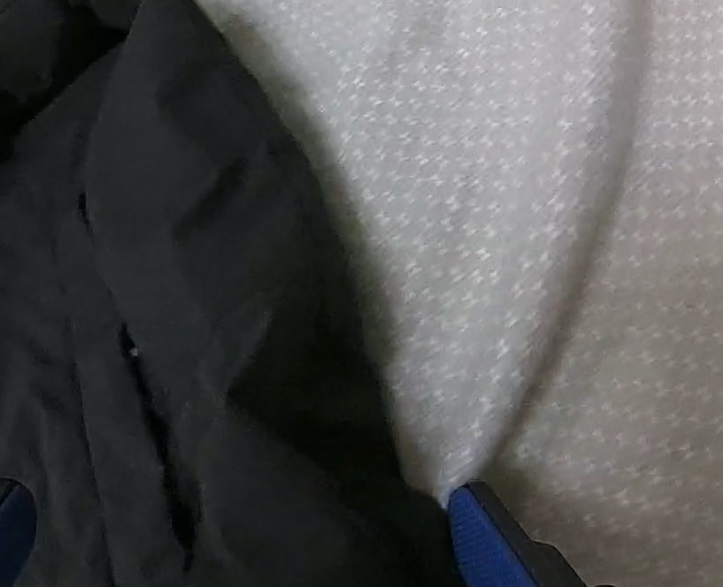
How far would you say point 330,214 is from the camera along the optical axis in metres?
0.152

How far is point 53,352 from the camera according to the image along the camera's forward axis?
0.174 metres

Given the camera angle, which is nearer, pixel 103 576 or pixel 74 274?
pixel 103 576

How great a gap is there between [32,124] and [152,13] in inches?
3.97

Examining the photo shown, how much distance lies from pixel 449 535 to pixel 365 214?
0.086 metres

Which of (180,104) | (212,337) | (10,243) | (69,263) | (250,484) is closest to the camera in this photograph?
(250,484)

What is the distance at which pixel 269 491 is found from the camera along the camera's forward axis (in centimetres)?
10.6

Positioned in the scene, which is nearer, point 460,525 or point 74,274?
point 460,525

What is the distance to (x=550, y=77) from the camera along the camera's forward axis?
0.131 m

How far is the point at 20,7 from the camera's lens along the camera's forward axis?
0.633 ft

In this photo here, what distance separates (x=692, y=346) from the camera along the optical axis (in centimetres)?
10.5

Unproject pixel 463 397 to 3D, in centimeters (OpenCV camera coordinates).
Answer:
(2.5, 2.4, 12.6)

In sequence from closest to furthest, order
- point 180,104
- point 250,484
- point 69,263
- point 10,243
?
point 250,484 < point 180,104 < point 69,263 < point 10,243

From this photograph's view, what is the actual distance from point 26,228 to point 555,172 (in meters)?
0.211

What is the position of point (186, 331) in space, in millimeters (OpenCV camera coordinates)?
(-45, 10, 135)

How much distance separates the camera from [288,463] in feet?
0.356

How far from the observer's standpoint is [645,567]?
9.8cm

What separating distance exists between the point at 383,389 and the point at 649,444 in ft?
0.222

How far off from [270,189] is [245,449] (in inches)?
2.80

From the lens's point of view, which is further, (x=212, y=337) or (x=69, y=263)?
(x=69, y=263)

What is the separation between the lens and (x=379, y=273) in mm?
143

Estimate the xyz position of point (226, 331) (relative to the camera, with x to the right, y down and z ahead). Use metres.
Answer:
(-0.032, 0.009, 0.127)

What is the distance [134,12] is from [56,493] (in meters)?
0.199
